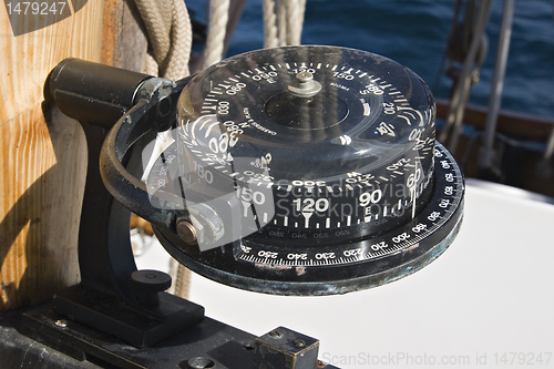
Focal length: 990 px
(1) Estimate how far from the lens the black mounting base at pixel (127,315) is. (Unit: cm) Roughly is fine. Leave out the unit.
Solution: 59
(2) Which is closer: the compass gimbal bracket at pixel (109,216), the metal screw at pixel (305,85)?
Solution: metal screw
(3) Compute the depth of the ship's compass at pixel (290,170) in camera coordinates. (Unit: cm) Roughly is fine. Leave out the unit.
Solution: 47
